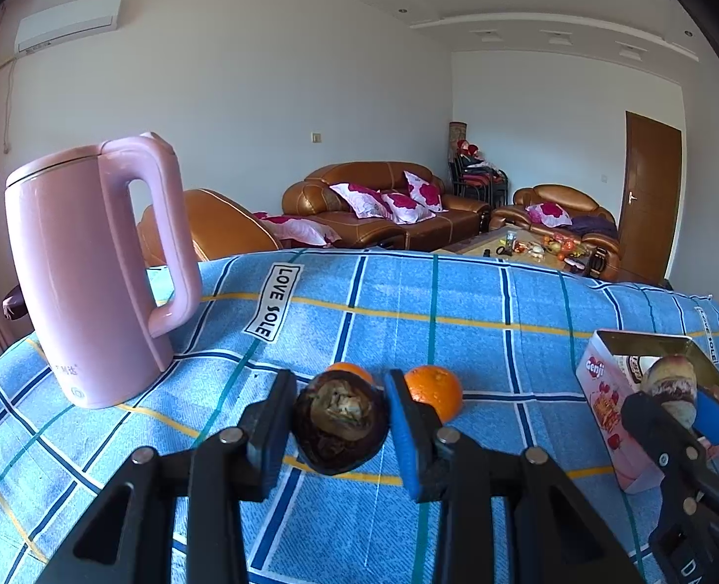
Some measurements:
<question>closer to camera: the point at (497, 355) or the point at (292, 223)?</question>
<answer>I'd say the point at (497, 355).</answer>
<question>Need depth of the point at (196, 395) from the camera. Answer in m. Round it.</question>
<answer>0.2 meters.</answer>
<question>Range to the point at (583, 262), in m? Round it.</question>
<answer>Looks like 1.5 meters.</answer>
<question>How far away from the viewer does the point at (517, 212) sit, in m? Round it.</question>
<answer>Estimated at 2.9 meters.</answer>
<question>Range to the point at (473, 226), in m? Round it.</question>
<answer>Roughly 2.9 meters from the viewpoint.</answer>
